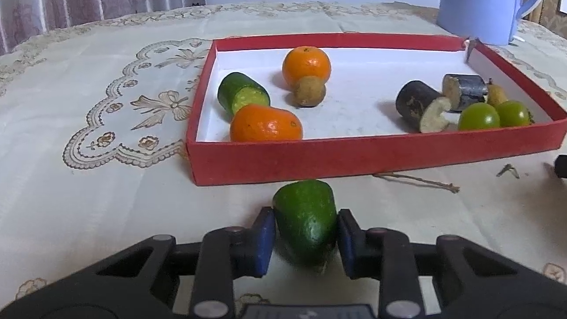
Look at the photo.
nearer the camera, the red tray or the small brown fruit at pixel (311,90): the red tray
the light blue kettle camera distance: 474 millimetres
the orange at pixel (254,121) overall length: 43 millimetres
the orange at pixel (254,121) depth estimate: 191 millimetres
